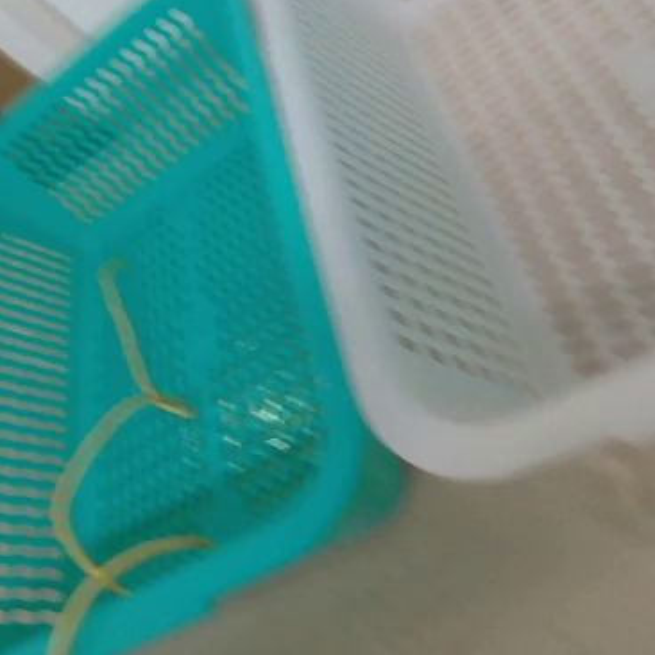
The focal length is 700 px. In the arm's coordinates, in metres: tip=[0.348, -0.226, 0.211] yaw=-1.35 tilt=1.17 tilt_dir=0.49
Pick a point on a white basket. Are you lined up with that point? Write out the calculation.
White basket: at (577, 42)
Spot straight below the gripper: (629, 641)
Offset right in the picture ≈ 0.044 m (as if seen from straight overhead; perspective puts the point's pixel left of the landing spot)
Offset up in the picture ≈ 0.256 m
Picture right, in the arm's axes = (cos(yaw), sin(yaw)) = (cos(-1.35), sin(-1.35)) = (0.219, -0.976)
Picture up, in the arm's axes = (-sin(yaw), cos(yaw)) = (0.976, 0.219)
Move = offset right · picture right + offset up · picture up = 0.044 · (0.219, -0.976) + 0.256 · (0.976, 0.219) = (0.259, 0.013) m
Goal = tip + move = (0.348, -0.226) + (0.259, 0.013) = (0.607, -0.213) m
Length of the move = √(0.259² + 0.013²) = 0.259 m
Lined up (within 0.02 m)? 0.259 ≥ 0.02, so no
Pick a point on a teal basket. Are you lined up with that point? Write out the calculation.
Teal basket: at (144, 160)
Spot straight below the gripper: (629, 641)
Offset right in the picture ≈ -0.243 m
Offset up in the picture ≈ 0.307 m
Picture right, in the arm's axes = (cos(yaw), sin(yaw)) = (cos(-1.35), sin(-1.35)) = (0.219, -0.976)
Picture up, in the arm's axes = (-sin(yaw), cos(yaw)) = (0.976, 0.219)
Move = offset right · picture right + offset up · picture up = -0.243 · (0.219, -0.976) + 0.307 · (0.976, 0.219) = (0.246, 0.304) m
Goal = tip + move = (0.348, -0.226) + (0.246, 0.304) = (0.594, 0.078) m
Length of the move = √(0.246² + 0.304²) = 0.391 m
Lined up (within 0.02 m)? 0.391 ≥ 0.02, so no
